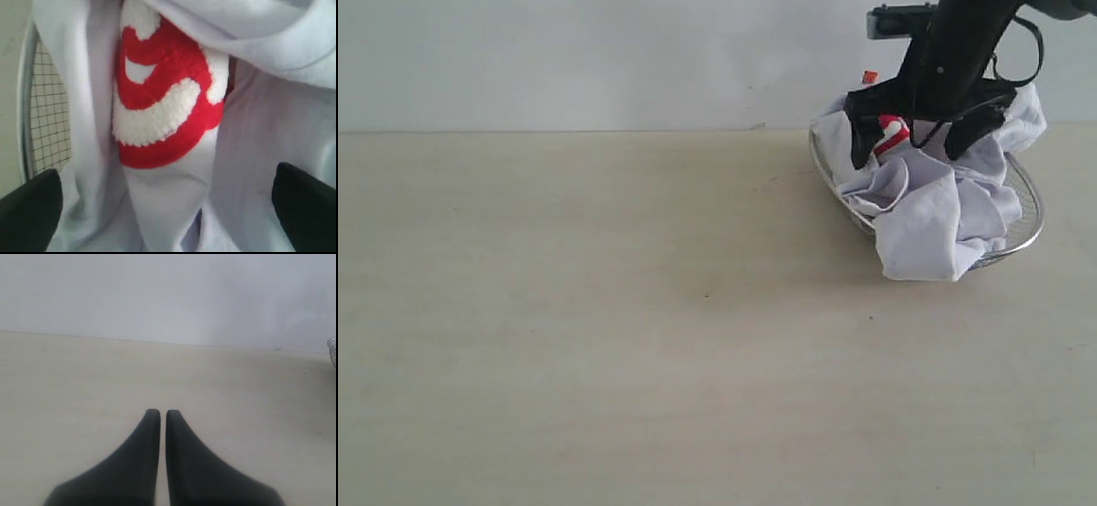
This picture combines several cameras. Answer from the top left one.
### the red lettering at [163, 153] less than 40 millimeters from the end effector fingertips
yes

